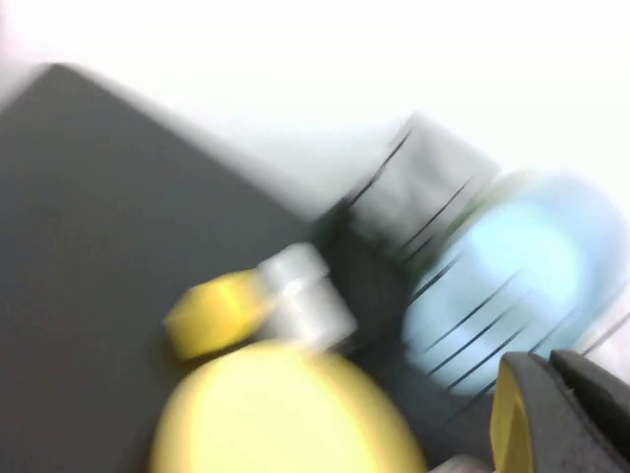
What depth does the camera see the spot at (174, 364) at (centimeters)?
The depth of the spot at (174, 364) is 40.8 centimeters.
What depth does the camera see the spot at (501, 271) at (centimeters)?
The depth of the spot at (501, 271) is 57.8 centimeters.
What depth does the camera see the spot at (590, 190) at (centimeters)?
The depth of the spot at (590, 190) is 74.3 centimeters.
